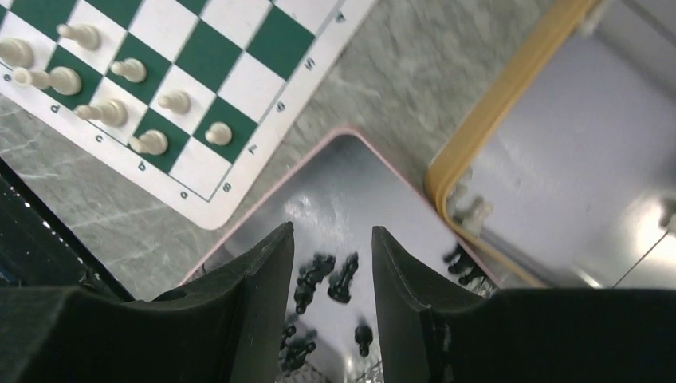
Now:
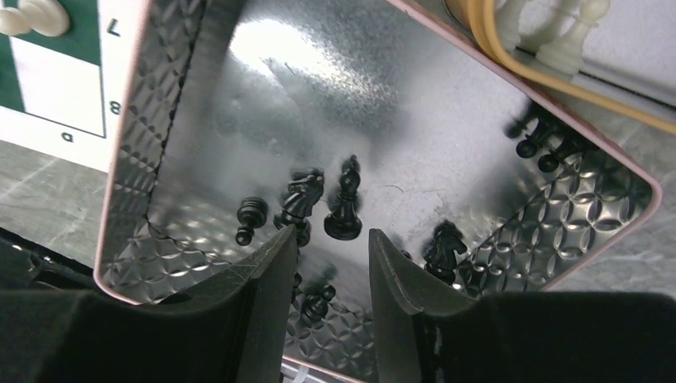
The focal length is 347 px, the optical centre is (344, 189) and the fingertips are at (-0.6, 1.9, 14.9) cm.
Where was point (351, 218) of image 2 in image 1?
[346, 289]
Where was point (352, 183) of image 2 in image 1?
[353, 267]
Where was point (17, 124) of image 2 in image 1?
[156, 179]
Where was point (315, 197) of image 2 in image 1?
[328, 271]
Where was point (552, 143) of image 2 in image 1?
[466, 270]
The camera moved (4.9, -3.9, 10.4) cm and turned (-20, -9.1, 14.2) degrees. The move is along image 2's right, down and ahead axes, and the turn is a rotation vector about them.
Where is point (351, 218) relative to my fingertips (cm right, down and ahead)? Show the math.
Match in image 1: (346, 289)
Lens distortion: small
Without the rotation = (346, 289) rotated by (20, 9.1, -14.2) degrees = (410, 156)
Parallax in y = 156 - 218 = -62 px
Pixels from centre = 156 - 189 = -33 px
Depth = (focal length * move down - pixels from centre * move ahead) / parallax = (347 * (-3.9) - (-33) * 10.4) / (-62) = (-1353.3 - (-343.2)) / (-62) = -1010.1 / (-62) = 16.3 cm
Right of the camera = (x - centre x) * depth / focal length = (351 - 344) * 16.3 / 347 = 0.3 cm
Down from the camera = (y - centre y) * depth / focal length = (218 - 189) * 16.3 / 347 = 1.4 cm
Offset = (right, down, depth) - fingertips = (0.3, 1.4, 16.3) - (-0.6, 1.9, 14.9) = (0.9, -0.5, 1.4) cm
Would the fingertips close on that exact spot? maybe
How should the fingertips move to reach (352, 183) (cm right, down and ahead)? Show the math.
Match in image 1: (353, 267)
Lens distortion: small
Without the rotation = (353, 267) rotated by (20, 9.1, -14.2) degrees = (412, 134)
Parallax in x = 412 - 352 = 60 px
Pixels from centre = 412 - 344 = 68 px
Depth = (focal length * move right - pixels from centre * move ahead) / parallax = (347 * 4.9 - 68 * 10.4) / 60 = (1700.3 - 707.2) / 60 = 993.1 / 60 = 16.6 cm
Right of the camera = (x - centre x) * depth / focal length = (352 - 344) * 16.6 / 347 = 0.4 cm
Down from the camera = (y - centre y) * depth / focal length = (183 - 189) * 16.6 / 347 = -0.3 cm
Offset = (right, down, depth) - fingertips = (0.4, -0.3, 16.6) - (-0.6, 1.9, 14.9) = (1.0, -2.2, 1.7) cm
Would the fingertips close on that exact spot? no
